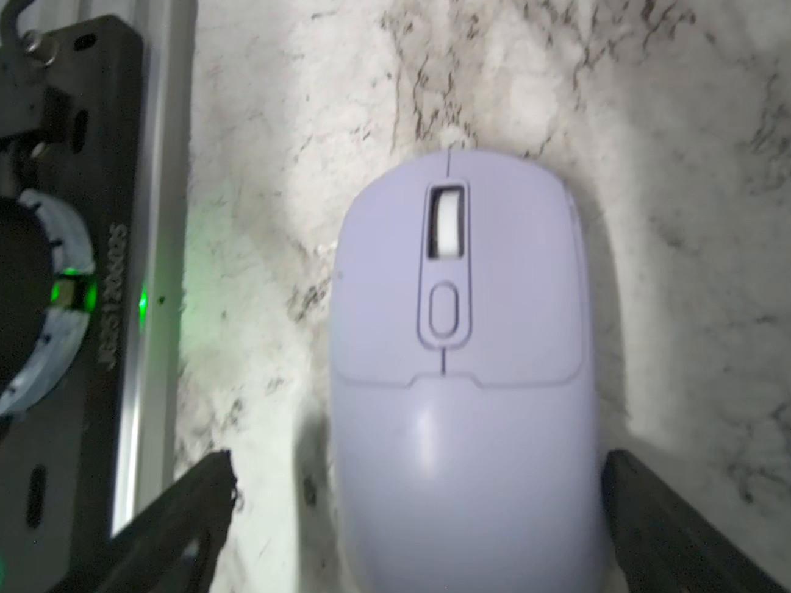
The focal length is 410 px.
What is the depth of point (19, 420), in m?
0.124
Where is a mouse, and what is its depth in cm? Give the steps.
Pixel: (456, 368)
Edges: (330, 401), (594, 381)
Size in pixels = √((594 − 330)² + (401 − 381)²) = 265 px
Real size ≈ 5.6 cm
Distance from the camera = focal length × real size / size in pixels = 410 × 5.6 / 265 = 8.7 cm
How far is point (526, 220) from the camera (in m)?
0.090
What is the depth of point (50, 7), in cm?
16.5
